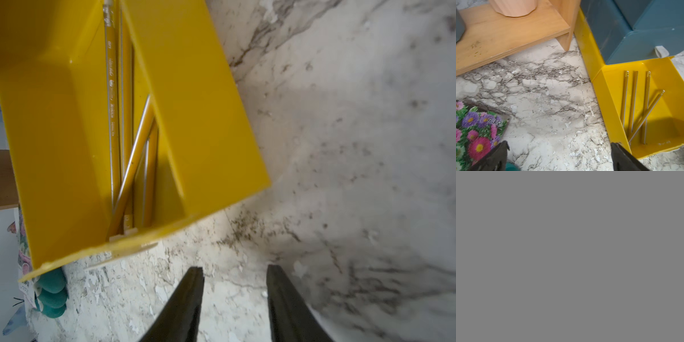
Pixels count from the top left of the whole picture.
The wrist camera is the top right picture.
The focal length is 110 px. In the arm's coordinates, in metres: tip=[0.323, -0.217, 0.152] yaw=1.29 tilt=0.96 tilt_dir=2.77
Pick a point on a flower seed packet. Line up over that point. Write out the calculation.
Flower seed packet: pixel (457, 135)
Going straight down, the gripper lands at: (549, 148)
Gap right in the picture: about -0.165 m
Gap up in the picture: about 0.019 m
Picture right, in the arm's axes = (cos(yaw), sin(yaw)) = (cos(1.29), sin(1.29)) = (0.277, 0.961)
Picture up, in the arm's axes = (-sin(yaw), cos(yaw)) = (-0.961, 0.277)
Move = gap right * picture right + gap up * picture up = -0.165 * (0.277, 0.961) + 0.019 * (-0.961, 0.277) = (-0.064, -0.153) m
New position = tip + move = (0.323, -0.217) + (-0.064, -0.153) = (0.259, -0.370) m
Length of the move = sqrt((-0.064)^2 + (-0.153)^2) = 0.166 m
Lined up to begin with (within 0.02 m)? 0.166 >= 0.02, so no
